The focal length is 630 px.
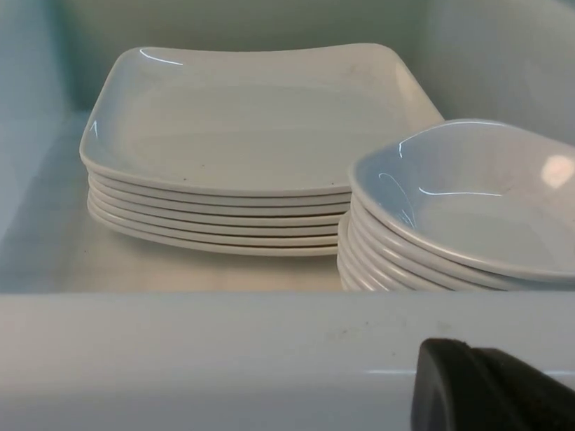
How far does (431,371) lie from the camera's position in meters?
0.11

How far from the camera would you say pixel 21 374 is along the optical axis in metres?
0.13

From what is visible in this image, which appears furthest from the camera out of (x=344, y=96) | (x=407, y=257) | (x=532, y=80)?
(x=344, y=96)

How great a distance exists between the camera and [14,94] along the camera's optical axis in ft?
1.48

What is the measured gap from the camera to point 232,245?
37.1cm

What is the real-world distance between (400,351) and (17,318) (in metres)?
0.09

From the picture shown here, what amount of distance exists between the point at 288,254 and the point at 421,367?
0.850ft

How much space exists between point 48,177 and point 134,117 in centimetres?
8.6

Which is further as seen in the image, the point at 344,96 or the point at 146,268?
the point at 344,96

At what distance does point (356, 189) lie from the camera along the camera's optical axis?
0.28 meters

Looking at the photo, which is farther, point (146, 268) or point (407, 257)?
point (146, 268)

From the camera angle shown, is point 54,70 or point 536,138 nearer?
point 536,138

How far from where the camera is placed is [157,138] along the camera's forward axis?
443 mm

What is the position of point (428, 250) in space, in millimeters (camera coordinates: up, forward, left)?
(-13, 250, -54)

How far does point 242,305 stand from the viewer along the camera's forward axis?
150 millimetres

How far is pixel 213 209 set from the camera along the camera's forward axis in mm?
358

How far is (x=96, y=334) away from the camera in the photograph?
14.2 centimetres

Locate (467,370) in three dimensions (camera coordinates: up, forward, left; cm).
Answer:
(-2.5, 10.3, -2.8)

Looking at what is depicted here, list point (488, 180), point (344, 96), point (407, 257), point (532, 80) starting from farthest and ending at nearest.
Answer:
1. point (344, 96)
2. point (532, 80)
3. point (488, 180)
4. point (407, 257)

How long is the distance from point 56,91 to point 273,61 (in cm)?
19.3

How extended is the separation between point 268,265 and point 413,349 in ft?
0.83

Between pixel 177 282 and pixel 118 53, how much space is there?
0.29m

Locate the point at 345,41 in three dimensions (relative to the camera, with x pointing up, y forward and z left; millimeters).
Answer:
(159, 589, -53)
